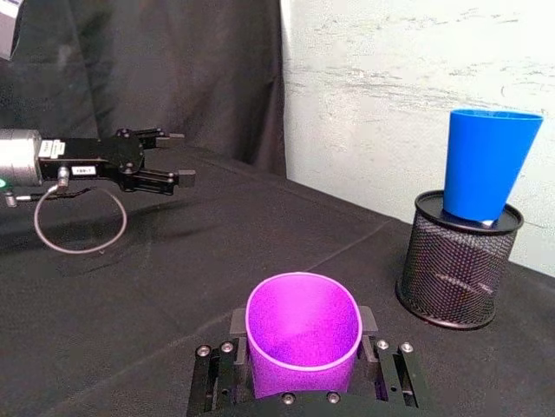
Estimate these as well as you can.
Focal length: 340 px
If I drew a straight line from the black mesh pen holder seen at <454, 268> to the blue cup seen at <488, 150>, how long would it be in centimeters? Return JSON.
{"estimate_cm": 9.6}
